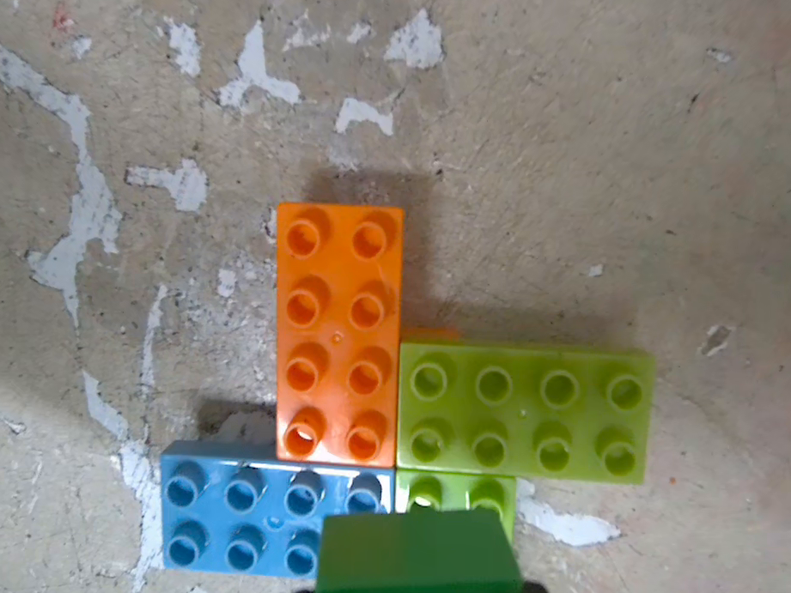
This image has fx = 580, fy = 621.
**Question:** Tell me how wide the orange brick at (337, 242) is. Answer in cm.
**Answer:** 3.1 centimeters

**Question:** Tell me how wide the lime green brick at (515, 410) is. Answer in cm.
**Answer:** 3.2 centimeters

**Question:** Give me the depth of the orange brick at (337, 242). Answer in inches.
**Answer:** 5.7 inches

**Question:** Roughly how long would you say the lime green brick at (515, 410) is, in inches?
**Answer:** 2.5 inches

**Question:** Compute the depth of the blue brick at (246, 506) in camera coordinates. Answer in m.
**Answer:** 0.154 meters

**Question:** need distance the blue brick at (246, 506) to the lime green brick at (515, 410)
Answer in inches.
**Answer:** 2.9 inches

